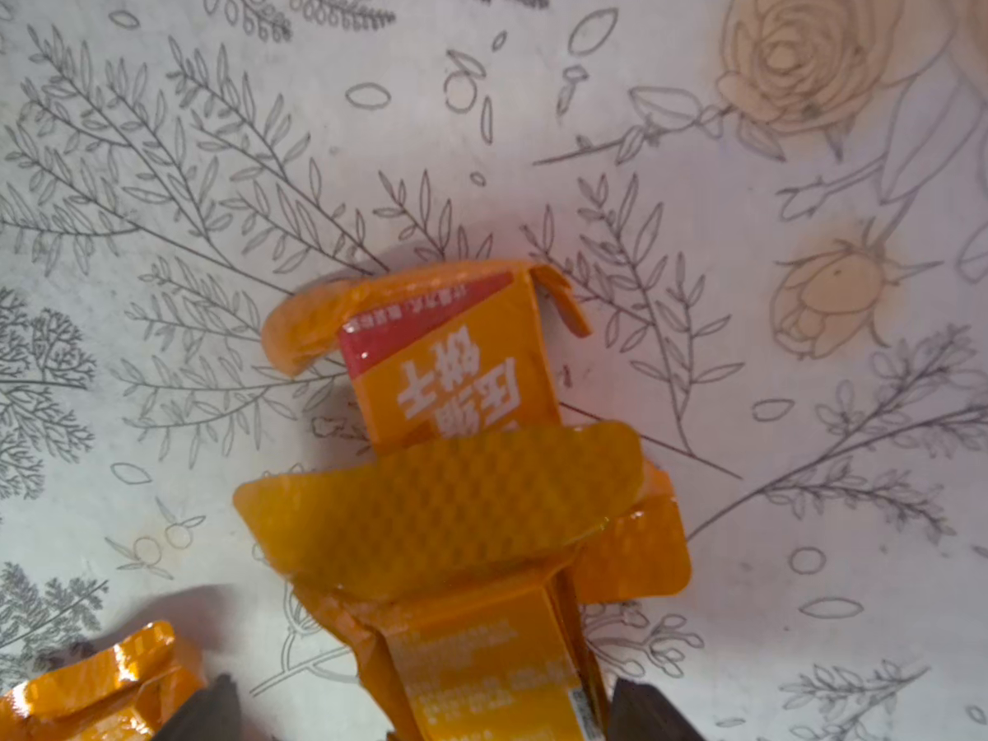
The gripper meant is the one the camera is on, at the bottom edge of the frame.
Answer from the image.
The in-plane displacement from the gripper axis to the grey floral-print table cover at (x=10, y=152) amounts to 3.3 in left and 3.2 in up.
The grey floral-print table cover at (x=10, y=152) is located 5.1 in from the end effector's fingertips.
